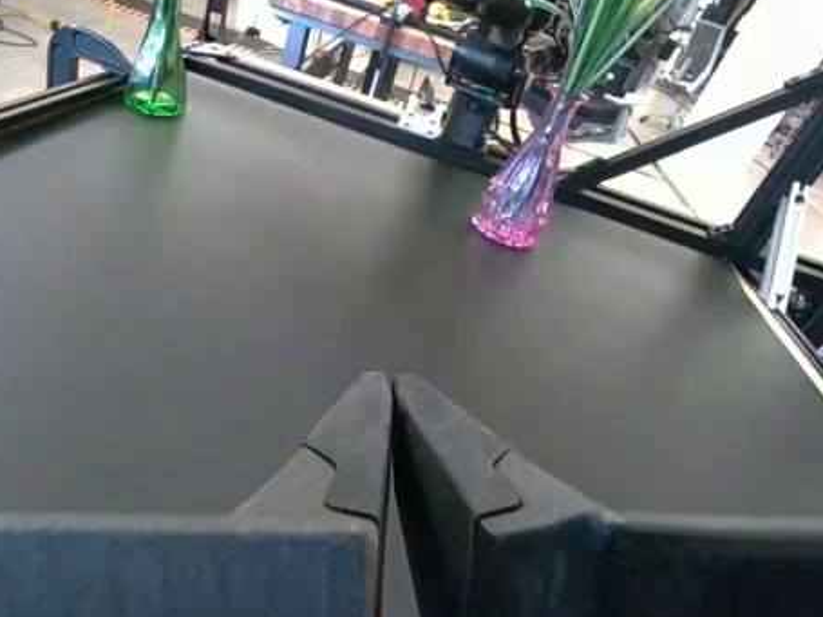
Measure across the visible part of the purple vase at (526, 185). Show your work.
Real size ≈ 14.3 cm
Opposite edges: (497, 243), (572, 94)
Size in the image = sqrt((572 - 497)^2 + (243 - 94)^2) = 167 px
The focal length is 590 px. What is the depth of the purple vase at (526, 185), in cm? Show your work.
Distance from the camera = focal length * real size / size in the image = 590 * 14.3 / 167 = 50.5 cm
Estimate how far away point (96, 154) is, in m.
0.488
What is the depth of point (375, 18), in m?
1.623
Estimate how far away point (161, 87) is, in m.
0.582
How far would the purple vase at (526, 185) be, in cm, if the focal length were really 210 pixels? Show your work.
Distance from the camera = focal length * real size / size in the image = 210 * 14.3 / 167 = 18.0 cm
